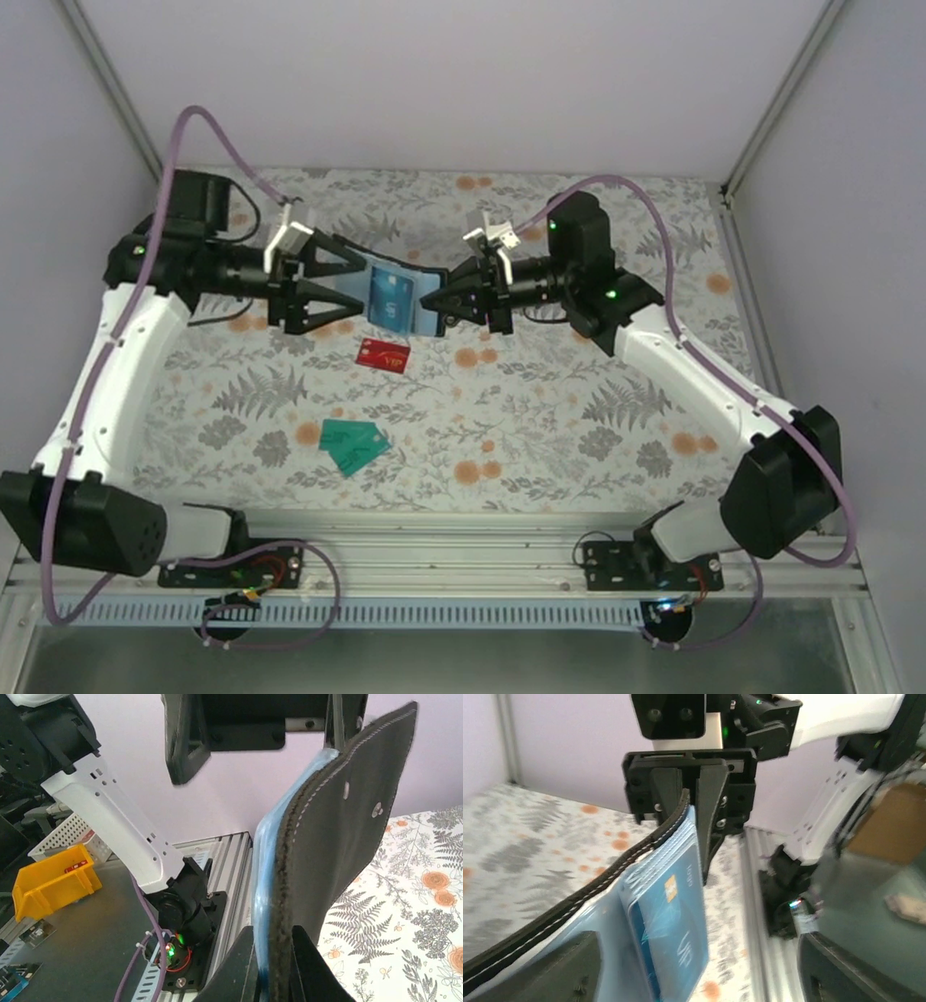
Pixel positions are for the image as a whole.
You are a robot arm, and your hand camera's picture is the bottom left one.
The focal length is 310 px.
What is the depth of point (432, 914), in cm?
45.8
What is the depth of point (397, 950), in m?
0.427
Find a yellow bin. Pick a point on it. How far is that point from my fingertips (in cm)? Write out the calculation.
Where the fingertips would meet: pixel (277, 941), depth ≈ 9.5 cm
Yellow bin: pixel (54, 881), depth ≈ 68.0 cm
Ahead = object depth − fingertip depth = 68.0 − 9.5 = 58.5 cm
Right of the fingertips ≈ -48.4 cm
Down from the fingertips ≈ 7.4 cm
Straight-line distance = √(ahead² + right² + down²) = √(58.5² + (-48.4)² + 7.4²) = 76.3 cm
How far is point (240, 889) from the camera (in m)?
0.621
